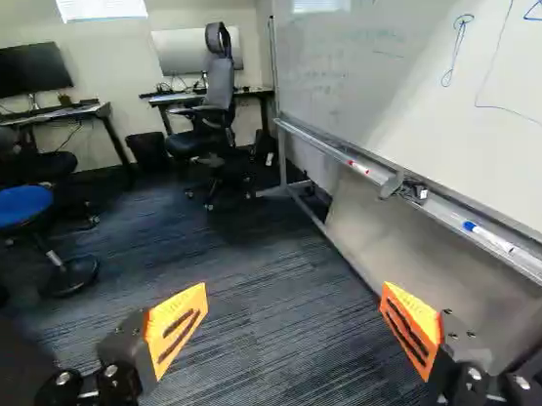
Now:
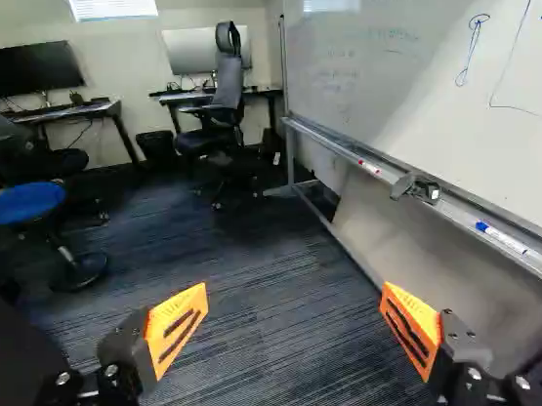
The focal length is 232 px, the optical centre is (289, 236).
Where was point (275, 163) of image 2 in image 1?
[268, 164]
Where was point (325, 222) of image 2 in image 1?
[318, 222]
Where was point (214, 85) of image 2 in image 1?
[205, 86]
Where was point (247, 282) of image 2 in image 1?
[240, 284]
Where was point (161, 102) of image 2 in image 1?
[151, 104]
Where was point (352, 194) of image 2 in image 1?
[343, 195]
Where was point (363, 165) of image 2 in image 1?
[353, 165]
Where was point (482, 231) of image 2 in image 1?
[470, 230]
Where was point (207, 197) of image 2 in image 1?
[199, 199]
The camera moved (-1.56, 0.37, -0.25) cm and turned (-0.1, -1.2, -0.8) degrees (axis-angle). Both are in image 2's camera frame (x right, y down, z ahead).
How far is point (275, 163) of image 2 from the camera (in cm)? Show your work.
Match in image 1: (268, 164)
Lens distortion: small
With the camera's turn undone = (268, 164) rotated by (0.1, 1.2, 0.8) degrees = (274, 163)
Disparity in x = 274 - 275 = -1 px, too small to triangulate
Depth by eye ~ 262.1 cm
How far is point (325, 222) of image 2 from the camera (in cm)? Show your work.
Match in image 1: (318, 222)
Lens distortion: small
With the camera's turn undone = (318, 222) rotated by (0.1, 1.2, 0.8) degrees = (323, 222)
Disparity in x = 323 - 325 = -2 px, too small to triangulate
Depth by eye ~ 161.1 cm
